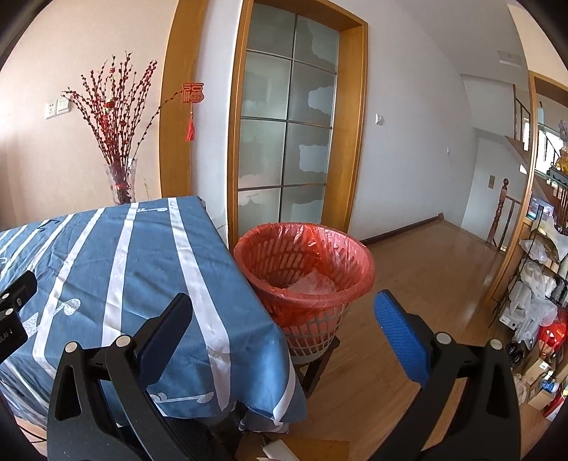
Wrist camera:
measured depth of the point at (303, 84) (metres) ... 1.39
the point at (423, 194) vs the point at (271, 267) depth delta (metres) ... 1.91
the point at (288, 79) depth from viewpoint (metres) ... 1.32
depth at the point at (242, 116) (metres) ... 1.30
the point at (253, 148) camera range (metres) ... 1.43
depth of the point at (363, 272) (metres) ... 0.41
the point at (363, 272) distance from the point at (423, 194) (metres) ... 2.72
